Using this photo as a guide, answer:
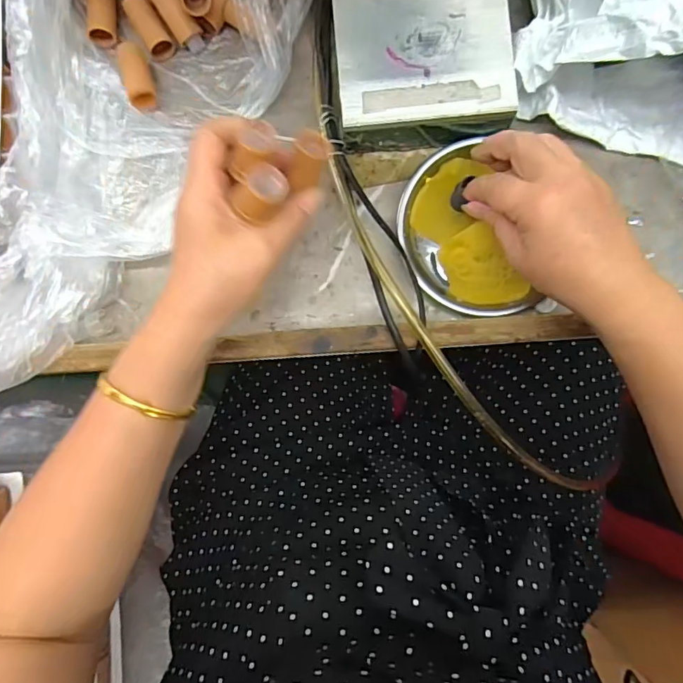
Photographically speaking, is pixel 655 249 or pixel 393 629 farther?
pixel 655 249

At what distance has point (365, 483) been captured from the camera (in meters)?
0.404

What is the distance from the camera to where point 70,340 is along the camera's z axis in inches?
13.94

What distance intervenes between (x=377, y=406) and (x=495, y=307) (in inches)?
8.34

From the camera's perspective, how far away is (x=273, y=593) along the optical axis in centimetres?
30.7

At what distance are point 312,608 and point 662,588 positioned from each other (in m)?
0.592

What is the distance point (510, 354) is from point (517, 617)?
0.850 ft

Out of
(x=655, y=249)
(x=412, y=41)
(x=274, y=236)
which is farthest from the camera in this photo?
(x=655, y=249)

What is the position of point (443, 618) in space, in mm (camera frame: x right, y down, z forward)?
(54, 148, 270)

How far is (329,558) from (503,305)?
8.42 inches

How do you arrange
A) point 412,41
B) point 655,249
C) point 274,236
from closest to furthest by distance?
point 274,236, point 412,41, point 655,249

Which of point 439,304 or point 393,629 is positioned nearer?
point 393,629

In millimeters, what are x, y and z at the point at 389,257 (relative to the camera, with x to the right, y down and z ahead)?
(35, -62, 361)

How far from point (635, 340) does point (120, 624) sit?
59.8 centimetres

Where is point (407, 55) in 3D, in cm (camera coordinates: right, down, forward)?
(4.6, -19.9, 33.7)

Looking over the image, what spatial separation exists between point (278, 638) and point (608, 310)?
268 mm

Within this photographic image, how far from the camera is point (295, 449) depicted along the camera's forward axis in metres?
0.452

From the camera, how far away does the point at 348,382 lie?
19.99 inches

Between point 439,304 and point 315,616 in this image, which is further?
point 439,304

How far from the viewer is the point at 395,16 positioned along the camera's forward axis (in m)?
0.338

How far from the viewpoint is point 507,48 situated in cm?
33.6

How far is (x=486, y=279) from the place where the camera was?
0.376m

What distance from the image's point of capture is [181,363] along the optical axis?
0.285m
